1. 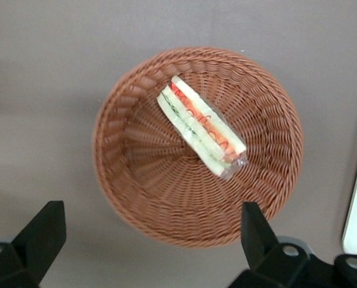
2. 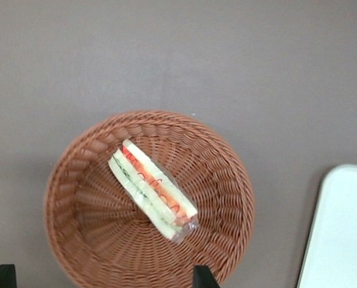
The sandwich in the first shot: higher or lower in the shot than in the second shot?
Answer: higher
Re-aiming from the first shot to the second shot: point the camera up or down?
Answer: up
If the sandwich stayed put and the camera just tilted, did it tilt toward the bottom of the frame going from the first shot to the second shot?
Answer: no
